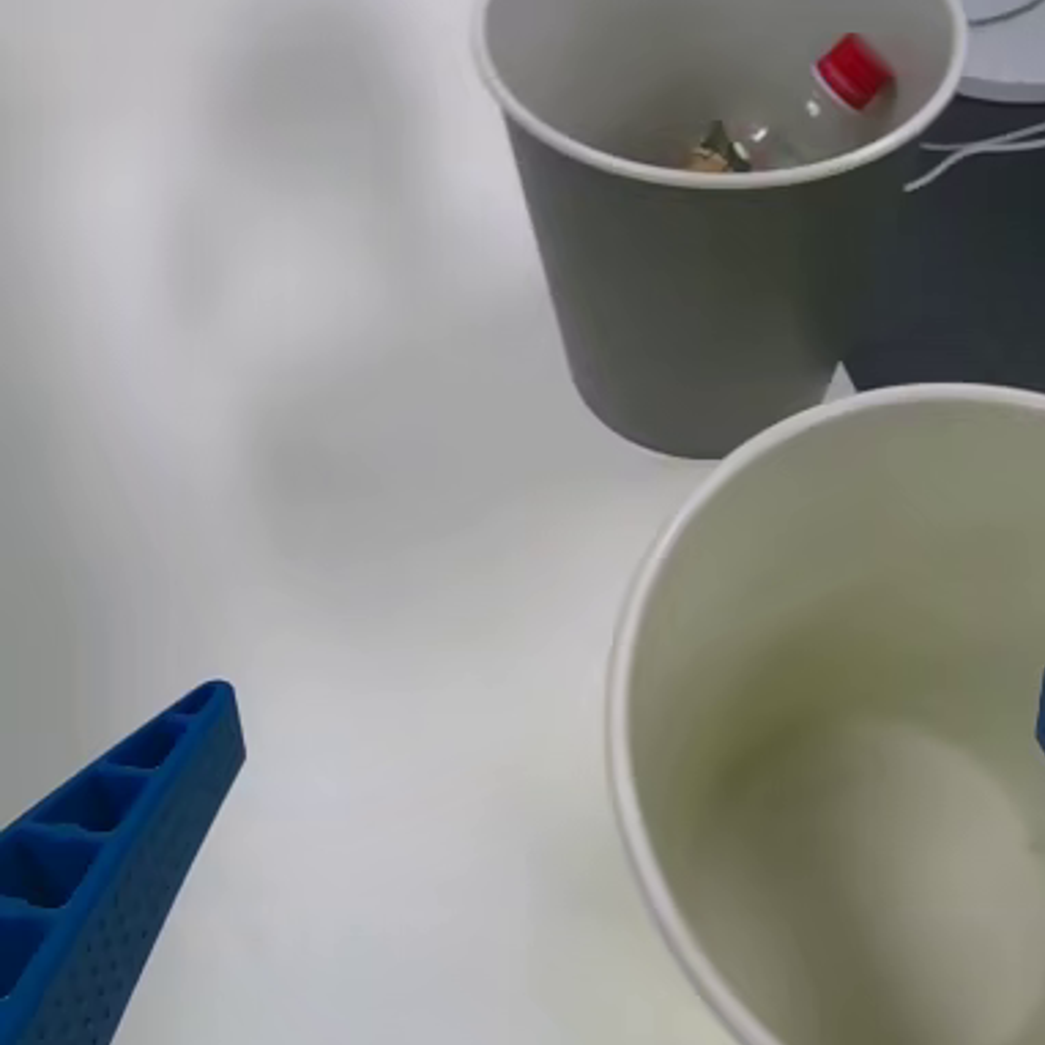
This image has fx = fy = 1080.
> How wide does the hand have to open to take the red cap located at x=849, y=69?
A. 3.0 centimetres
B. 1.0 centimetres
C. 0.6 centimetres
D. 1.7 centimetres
A.
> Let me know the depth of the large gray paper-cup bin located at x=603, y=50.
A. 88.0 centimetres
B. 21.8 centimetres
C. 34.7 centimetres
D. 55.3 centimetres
D.
